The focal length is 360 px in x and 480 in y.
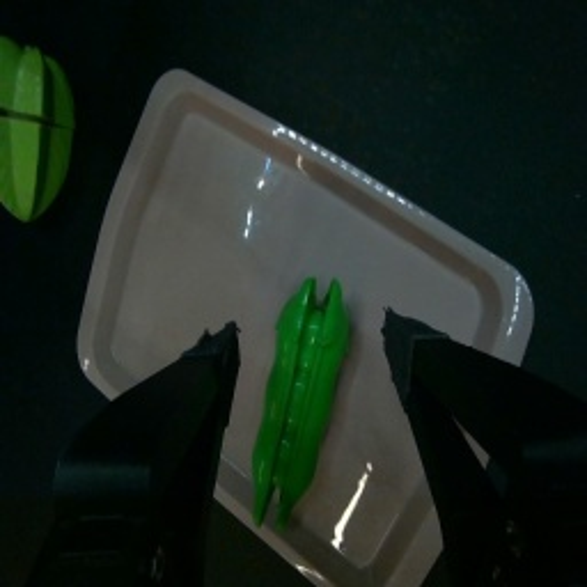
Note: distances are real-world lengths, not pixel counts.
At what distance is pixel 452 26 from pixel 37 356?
29.6 cm

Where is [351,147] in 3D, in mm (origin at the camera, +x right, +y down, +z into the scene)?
(30, -57, 189)

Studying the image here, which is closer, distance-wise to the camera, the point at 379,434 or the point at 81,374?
the point at 379,434

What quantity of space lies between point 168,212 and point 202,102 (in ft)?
0.173

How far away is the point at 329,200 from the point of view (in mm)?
191

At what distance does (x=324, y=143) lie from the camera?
194 millimetres

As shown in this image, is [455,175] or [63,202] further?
[63,202]

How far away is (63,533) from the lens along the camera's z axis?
70mm

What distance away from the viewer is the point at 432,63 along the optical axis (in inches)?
7.06

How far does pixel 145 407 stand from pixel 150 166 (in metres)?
0.162

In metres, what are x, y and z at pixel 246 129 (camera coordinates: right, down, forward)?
(-0.028, -0.069, 0.202)

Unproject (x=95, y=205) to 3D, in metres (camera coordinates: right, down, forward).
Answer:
(-0.132, -0.043, 0.235)

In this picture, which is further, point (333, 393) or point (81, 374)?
point (81, 374)

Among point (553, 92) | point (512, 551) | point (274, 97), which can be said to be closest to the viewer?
point (512, 551)

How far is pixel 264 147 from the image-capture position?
7.91 inches

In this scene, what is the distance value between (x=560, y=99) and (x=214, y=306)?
0.619 feet

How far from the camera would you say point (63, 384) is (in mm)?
239

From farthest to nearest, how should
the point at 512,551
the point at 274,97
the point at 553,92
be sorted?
the point at 274,97
the point at 553,92
the point at 512,551

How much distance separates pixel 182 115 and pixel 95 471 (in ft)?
0.593

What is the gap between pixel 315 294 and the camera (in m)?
0.175

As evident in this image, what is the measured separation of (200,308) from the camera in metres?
0.211

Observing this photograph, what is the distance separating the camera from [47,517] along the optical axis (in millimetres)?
240

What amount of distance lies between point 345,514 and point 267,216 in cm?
12.6
